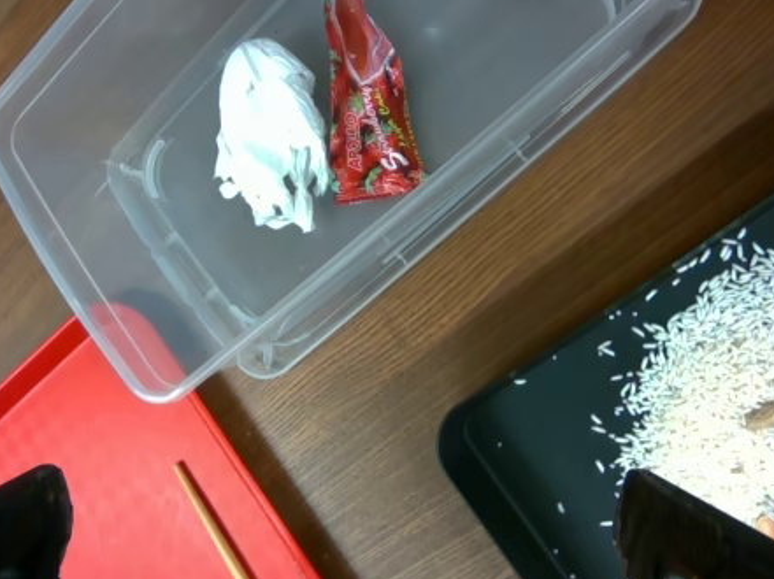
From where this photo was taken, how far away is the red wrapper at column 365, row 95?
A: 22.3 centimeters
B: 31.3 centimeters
B: 31.3 centimeters
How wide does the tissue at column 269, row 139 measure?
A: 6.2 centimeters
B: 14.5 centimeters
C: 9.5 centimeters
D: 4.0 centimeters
A: 6.2 centimeters
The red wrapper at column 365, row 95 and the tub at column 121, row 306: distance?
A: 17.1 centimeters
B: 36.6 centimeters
A: 17.1 centimeters
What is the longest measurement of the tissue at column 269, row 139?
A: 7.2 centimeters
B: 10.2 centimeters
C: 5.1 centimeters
B: 10.2 centimeters
